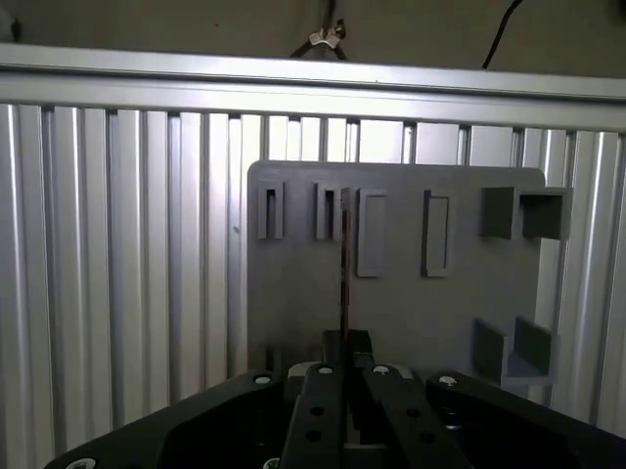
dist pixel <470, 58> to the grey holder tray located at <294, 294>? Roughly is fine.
102 centimeters
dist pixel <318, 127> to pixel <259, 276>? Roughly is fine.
11 centimeters
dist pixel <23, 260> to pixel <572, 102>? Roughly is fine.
39 centimeters
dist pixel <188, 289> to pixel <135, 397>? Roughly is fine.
9 centimeters
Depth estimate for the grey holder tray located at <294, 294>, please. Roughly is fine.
26 centimeters
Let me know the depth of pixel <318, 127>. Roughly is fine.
26 centimeters
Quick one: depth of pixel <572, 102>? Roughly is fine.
27 centimeters
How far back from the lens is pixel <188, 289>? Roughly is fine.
26 centimeters
